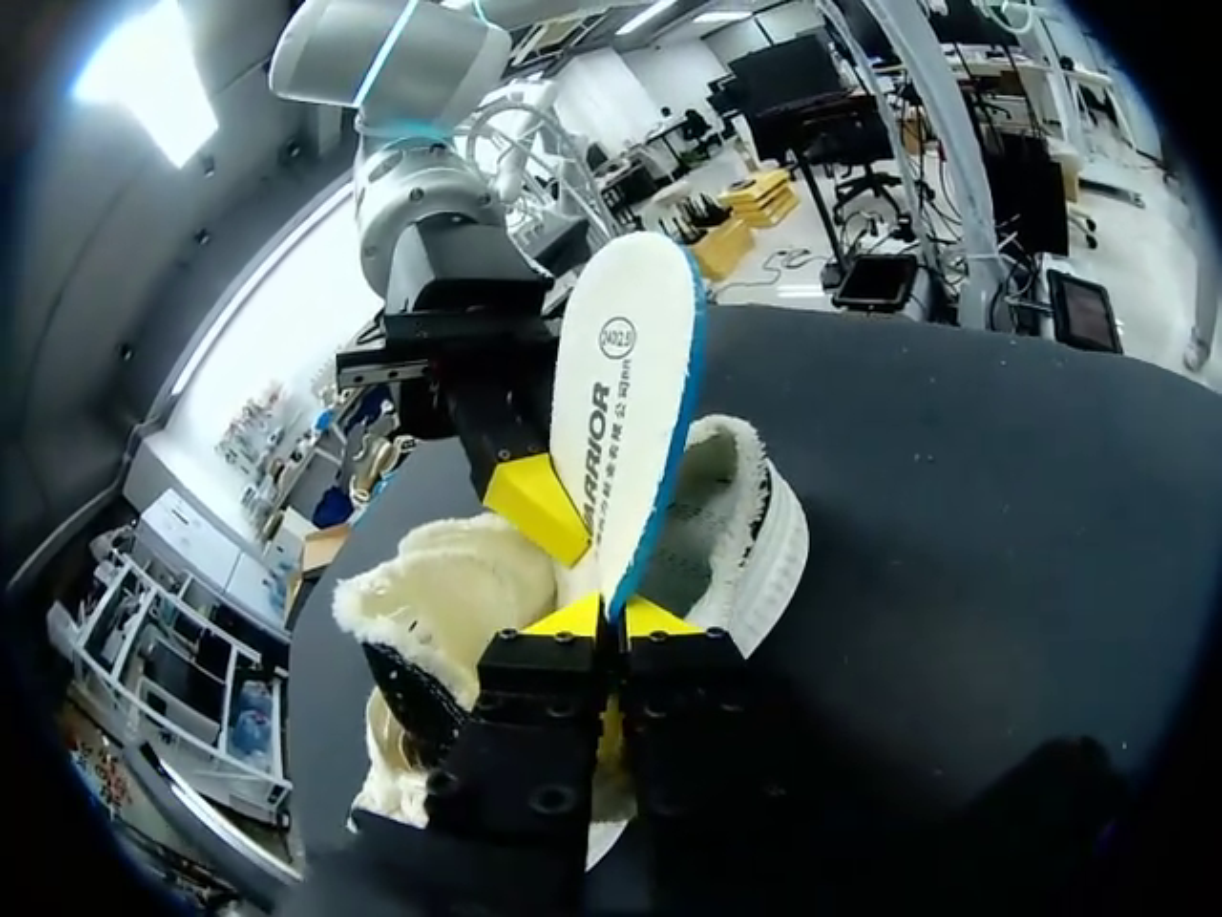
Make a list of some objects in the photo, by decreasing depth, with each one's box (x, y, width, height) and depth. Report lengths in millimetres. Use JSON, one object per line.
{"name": "black office chair", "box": [680, 109, 42, 50], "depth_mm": 4292}
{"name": "yellow box", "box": [745, 195, 53, 34], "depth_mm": 2154}
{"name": "yellow box", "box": [733, 185, 65, 39], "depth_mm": 2153}
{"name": "yellow box", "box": [720, 168, 69, 40], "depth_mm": 2069}
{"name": "yellow box", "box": [691, 218, 63, 65], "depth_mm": 1978}
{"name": "cardboard box", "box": [300, 523, 51, 52], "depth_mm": 1092}

